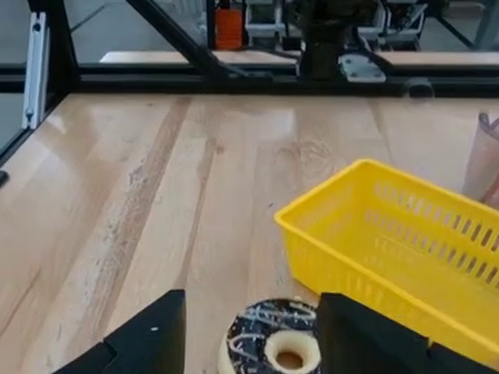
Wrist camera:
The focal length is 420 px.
Input: in gripper frame, up/down to the chocolate-glazed doughnut at (281, 364)?
Output: Down by 97mm
Input: If the gripper moves 50mm in the direction it points, is it still short of the chocolate-glazed doughnut at (281, 364), or not? (Y/N)
Output: Y
Input: How far does the chocolate-glazed doughnut at (281, 364) sit to either side of the jaws?
Output: Right by 31mm
